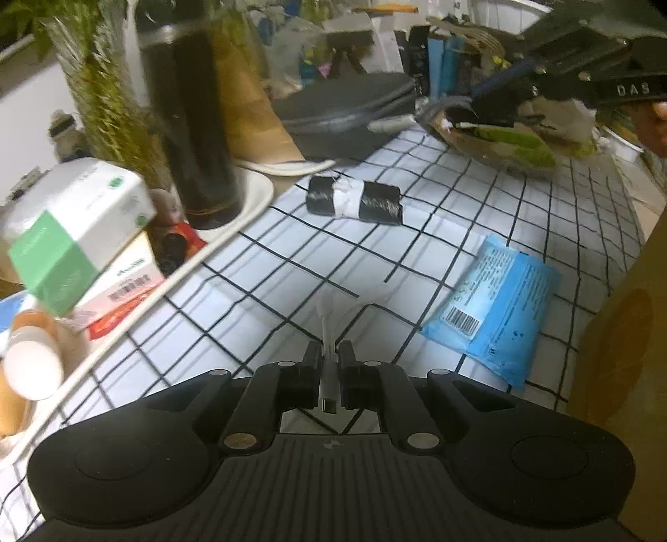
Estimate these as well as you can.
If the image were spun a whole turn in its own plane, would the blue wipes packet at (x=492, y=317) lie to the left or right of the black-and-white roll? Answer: right
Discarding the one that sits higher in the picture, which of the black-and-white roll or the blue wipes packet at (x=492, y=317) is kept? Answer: the blue wipes packet
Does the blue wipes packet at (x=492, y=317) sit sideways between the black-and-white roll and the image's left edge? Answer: no
